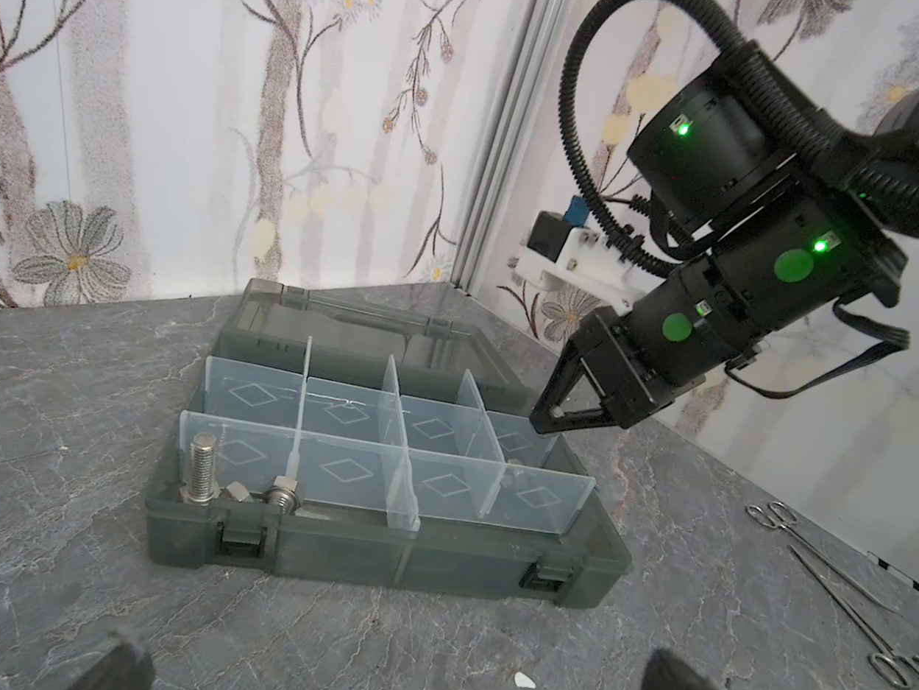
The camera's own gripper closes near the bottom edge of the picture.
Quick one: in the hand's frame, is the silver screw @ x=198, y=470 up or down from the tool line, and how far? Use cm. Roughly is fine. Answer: It's 9 centimetres down.
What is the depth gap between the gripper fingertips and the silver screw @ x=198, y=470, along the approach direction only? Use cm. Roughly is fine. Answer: Approx. 18 centimetres.
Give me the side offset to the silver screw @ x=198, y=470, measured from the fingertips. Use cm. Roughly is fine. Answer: 11 centimetres left, more or less.
